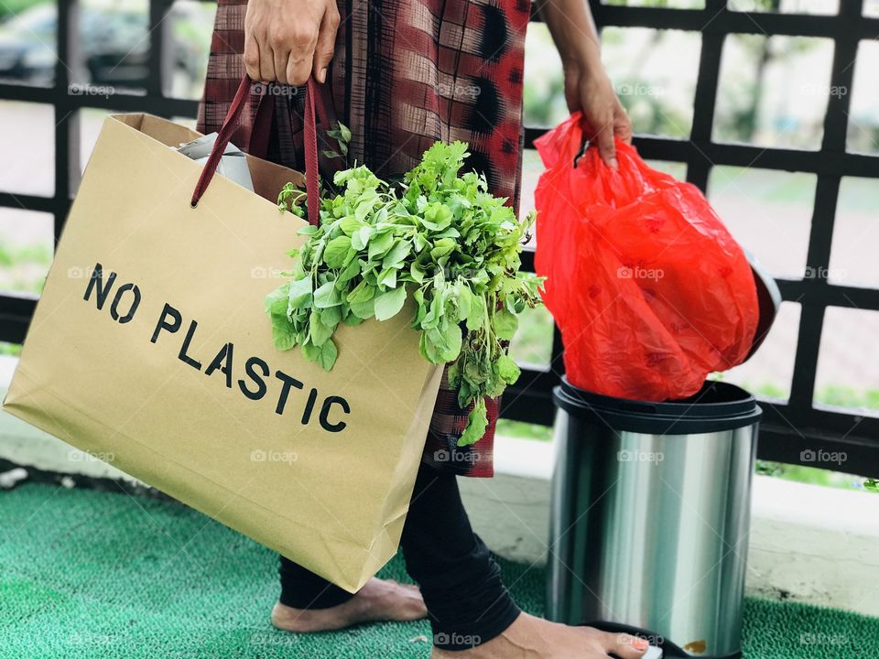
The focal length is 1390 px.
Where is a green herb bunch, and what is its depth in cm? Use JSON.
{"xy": [417, 265], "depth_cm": 121.3}
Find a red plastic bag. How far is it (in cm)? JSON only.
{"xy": [636, 275], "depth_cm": 150.4}
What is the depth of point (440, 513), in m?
1.439
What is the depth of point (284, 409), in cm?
127.3
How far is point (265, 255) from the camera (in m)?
1.275
